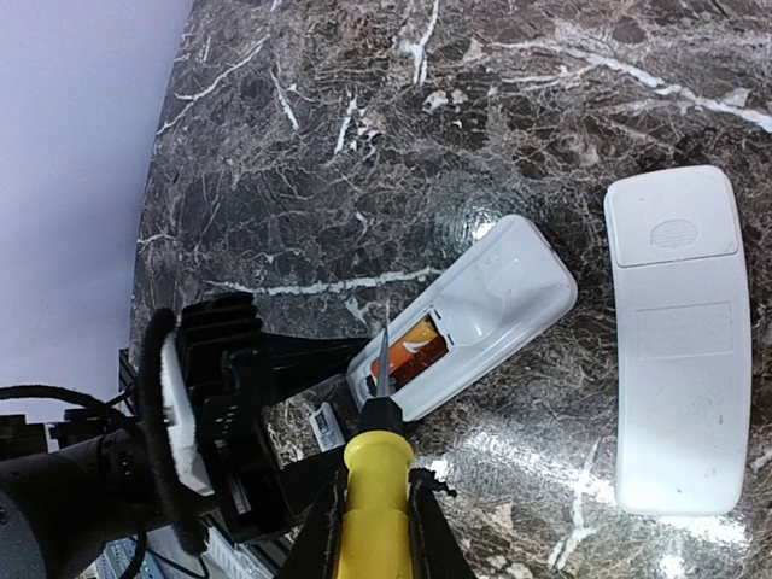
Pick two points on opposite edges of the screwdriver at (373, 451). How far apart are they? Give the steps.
True size ≈ 1.8 cm
Edges: (345, 451), (413, 452)
Size in the image = √((413 − 345)² + (452 − 451)²) = 68 px
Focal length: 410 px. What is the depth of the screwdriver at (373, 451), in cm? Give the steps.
Distance from the camera = focal length × true size / size in the image = 410 × 1.8 / 68 = 10.9 cm
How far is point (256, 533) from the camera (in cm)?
14.8
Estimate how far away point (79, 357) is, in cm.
53.5
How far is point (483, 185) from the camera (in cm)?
19.4
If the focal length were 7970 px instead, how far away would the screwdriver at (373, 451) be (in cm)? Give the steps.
Distance from the camera = focal length × true size / size in the image = 7970 × 1.8 / 68 = 211.0 cm
